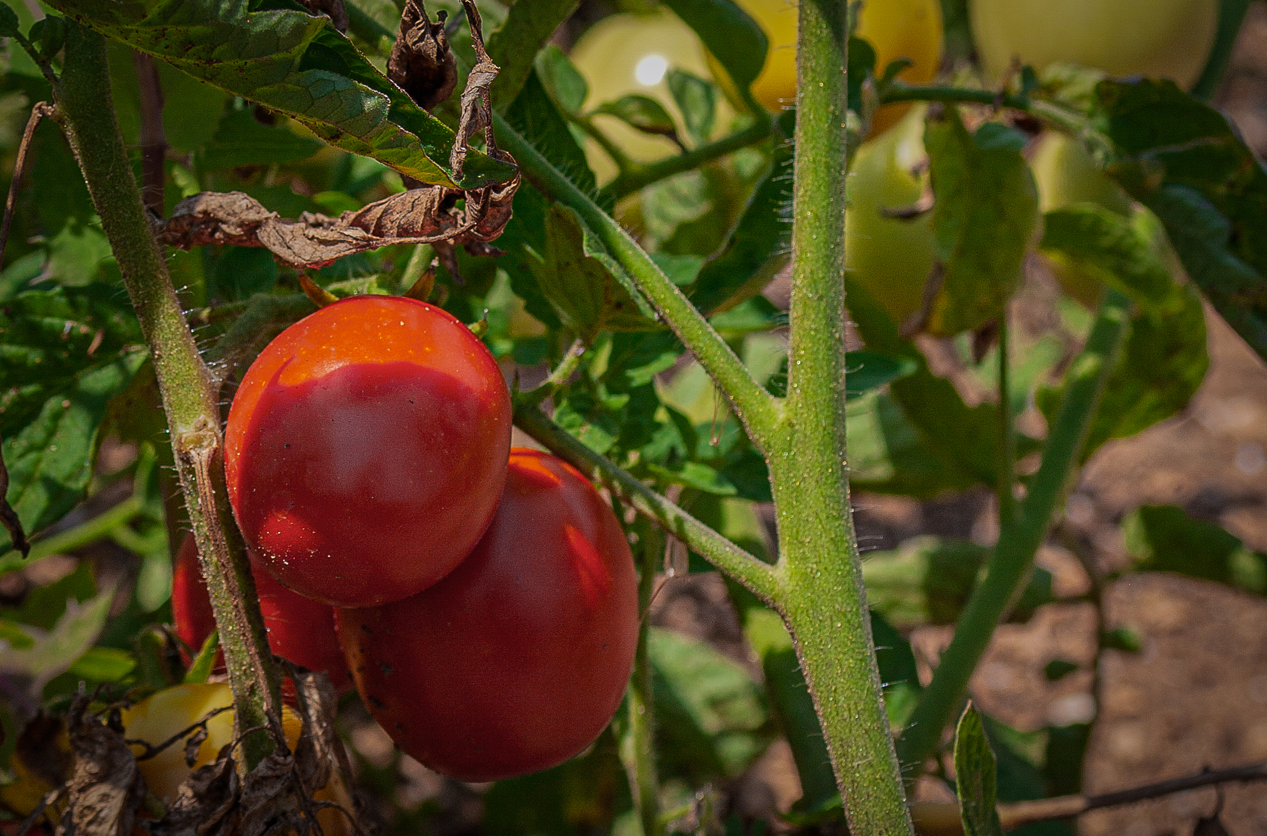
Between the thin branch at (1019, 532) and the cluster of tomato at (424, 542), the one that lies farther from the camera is the thin branch.
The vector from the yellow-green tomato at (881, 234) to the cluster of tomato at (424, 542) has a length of ten inches.
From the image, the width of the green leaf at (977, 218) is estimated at one inch.
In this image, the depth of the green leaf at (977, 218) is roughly sixteen inches.
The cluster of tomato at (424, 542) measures four inches across.
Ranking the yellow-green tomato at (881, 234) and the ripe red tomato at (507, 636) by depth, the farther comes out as the yellow-green tomato.
